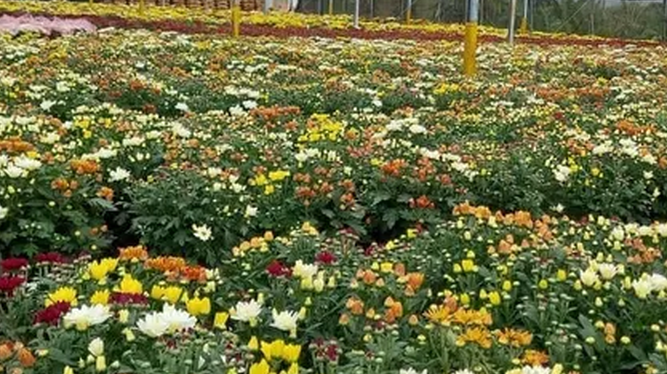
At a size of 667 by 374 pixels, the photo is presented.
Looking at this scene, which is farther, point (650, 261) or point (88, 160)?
point (88, 160)

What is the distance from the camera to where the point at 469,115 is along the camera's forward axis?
6766 millimetres

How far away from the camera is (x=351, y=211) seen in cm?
439

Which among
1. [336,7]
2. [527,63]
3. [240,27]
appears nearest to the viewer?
[527,63]

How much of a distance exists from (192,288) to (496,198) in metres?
2.10

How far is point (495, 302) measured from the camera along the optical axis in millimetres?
2848

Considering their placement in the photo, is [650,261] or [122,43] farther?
[122,43]

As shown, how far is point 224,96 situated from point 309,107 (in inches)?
29.1

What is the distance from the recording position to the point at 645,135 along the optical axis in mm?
5710

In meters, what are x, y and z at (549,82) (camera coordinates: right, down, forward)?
(2.49, -1.21, 9.83)

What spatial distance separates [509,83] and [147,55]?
15.2 feet

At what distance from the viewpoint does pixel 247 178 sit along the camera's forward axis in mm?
4607

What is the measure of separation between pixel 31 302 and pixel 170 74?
252 inches

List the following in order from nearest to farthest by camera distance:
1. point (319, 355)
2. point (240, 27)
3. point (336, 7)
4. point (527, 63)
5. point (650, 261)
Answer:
point (319, 355) → point (650, 261) → point (527, 63) → point (240, 27) → point (336, 7)

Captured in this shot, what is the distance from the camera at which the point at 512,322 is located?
290 cm

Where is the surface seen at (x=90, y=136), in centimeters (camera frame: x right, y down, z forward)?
(-142, -30, 541)

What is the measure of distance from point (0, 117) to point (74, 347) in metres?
3.69

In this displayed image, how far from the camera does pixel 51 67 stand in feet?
29.7

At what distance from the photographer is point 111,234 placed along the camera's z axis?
453 cm

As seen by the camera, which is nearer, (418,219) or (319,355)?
(319,355)

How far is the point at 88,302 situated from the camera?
113 inches

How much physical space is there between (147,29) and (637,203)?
13.9 meters

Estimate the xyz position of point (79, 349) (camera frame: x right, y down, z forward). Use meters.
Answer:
(-0.67, 0.43, 2.48)
